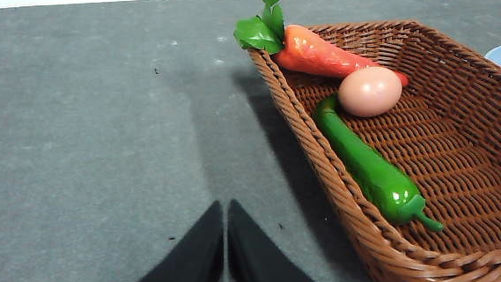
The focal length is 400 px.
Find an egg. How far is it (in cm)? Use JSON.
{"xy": [369, 92], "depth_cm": 35.2}
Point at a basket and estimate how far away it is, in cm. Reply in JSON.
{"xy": [439, 136], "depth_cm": 35.6}
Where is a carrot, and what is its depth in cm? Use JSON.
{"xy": [298, 48], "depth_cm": 37.6}
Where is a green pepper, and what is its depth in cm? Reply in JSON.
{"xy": [392, 191], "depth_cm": 25.6}
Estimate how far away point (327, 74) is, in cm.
39.4
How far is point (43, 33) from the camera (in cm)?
60.3
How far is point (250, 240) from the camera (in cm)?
9.4
